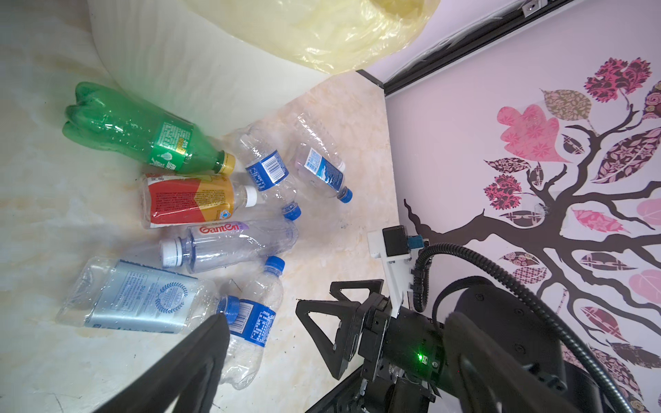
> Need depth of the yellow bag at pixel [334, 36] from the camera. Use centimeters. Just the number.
15
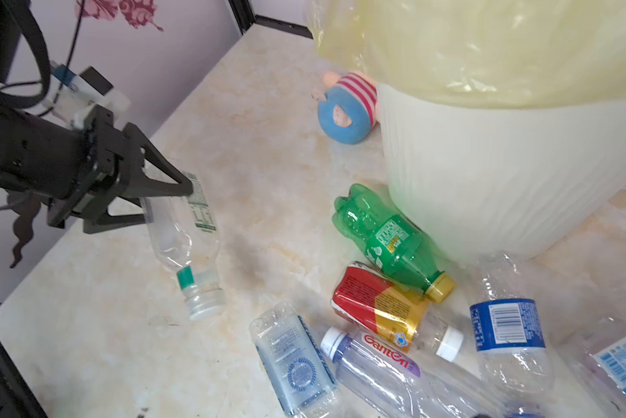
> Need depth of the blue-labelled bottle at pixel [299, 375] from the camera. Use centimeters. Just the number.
31
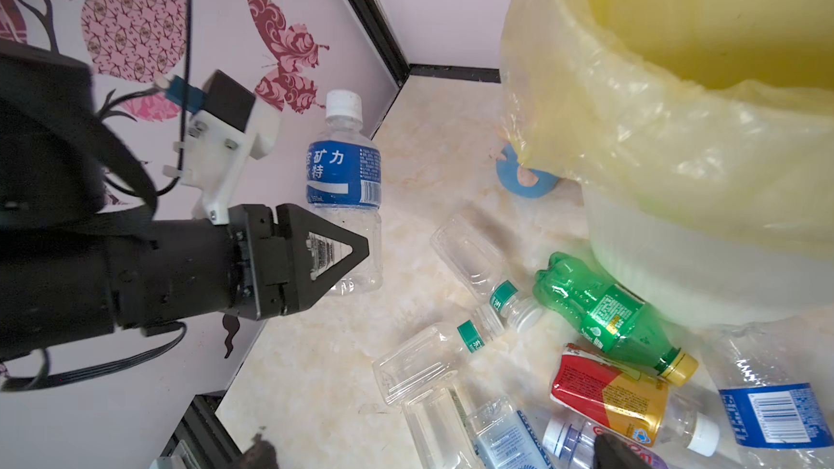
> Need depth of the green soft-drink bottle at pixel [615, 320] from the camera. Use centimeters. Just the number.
31
